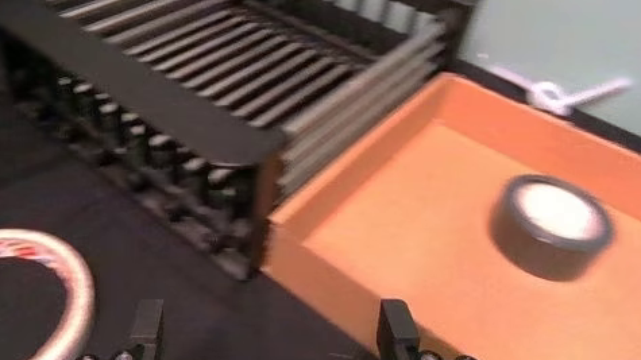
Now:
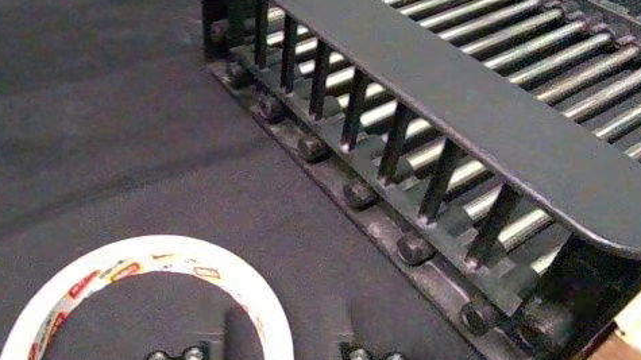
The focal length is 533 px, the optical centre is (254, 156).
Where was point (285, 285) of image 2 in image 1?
[85, 249]
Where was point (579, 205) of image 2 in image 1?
[211, 150]
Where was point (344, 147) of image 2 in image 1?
[119, 150]
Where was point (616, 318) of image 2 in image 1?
[268, 216]
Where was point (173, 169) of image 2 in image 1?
out of view
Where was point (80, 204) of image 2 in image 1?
out of view
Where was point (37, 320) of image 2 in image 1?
out of view
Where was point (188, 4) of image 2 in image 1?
out of view
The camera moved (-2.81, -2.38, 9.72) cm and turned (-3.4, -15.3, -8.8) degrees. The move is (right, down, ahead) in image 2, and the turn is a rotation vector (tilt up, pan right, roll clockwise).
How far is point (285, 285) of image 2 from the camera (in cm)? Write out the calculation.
In image 1: (85, 249)
Lens distortion: small
Without the rotation = (85, 249) rotated by (3.4, 15.3, 8.8) degrees = (224, 198)
Shift in y = 198 − 285 = -87 px
Pixels from centre = 198 − 156 = 42 px
Depth = (focal length × move down − pixels from centre × move ahead) ÷ shift = (533 × (-2.38) − 42 × 9.72) ÷ (-87) = (-1268.54 − 408.24) ÷ (-87) = -1676.78 ÷ (-87) = 19.3 cm
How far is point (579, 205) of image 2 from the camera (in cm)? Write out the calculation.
In image 1: (211, 150)
Lens distortion: small
Without the rotation = (211, 150) rotated by (3.4, 15.3, 8.8) degrees = (358, 122)
Shift in x = 358 − 579 = -221 px
Pixels from centre = 358 − 254 = 104 px
Depth = (focal length × move right − pixels from centre × move ahead) ÷ shift = (533 × (-2.81) − 104 × 9.72) ÷ (-221) = (-1497.73 − 1010.88) ÷ (-221) = -2508.61 ÷ (-221) = 11.4 cm
